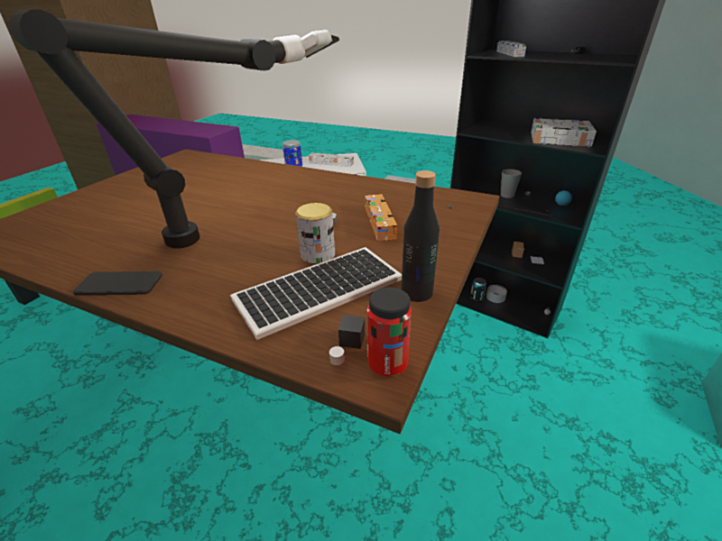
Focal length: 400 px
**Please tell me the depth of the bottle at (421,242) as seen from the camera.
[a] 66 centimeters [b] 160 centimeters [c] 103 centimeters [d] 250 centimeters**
a

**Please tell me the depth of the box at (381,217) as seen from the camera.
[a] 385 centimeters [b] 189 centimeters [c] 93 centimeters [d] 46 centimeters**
c

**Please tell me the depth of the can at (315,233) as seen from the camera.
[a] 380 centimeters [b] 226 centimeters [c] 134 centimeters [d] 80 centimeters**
d

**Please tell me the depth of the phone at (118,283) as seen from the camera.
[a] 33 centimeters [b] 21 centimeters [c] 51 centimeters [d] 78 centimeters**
d

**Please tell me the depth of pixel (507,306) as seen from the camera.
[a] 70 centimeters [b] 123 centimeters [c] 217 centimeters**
c

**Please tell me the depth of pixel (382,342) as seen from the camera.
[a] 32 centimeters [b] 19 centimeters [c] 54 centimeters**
c

